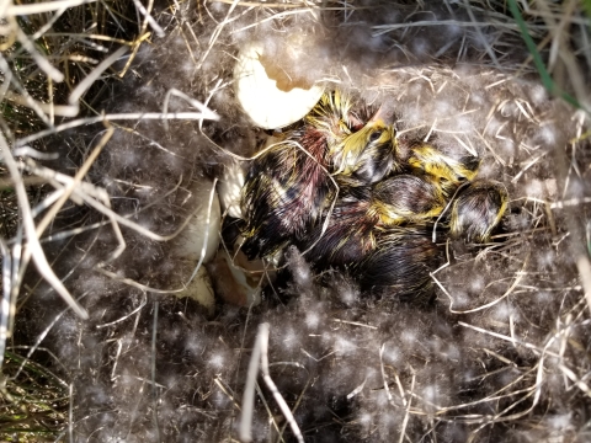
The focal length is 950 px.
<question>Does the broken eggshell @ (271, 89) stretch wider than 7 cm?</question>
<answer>nope</answer>
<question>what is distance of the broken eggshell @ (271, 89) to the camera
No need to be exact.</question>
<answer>43 cm</answer>
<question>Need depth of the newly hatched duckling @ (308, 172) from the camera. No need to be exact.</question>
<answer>45 cm</answer>
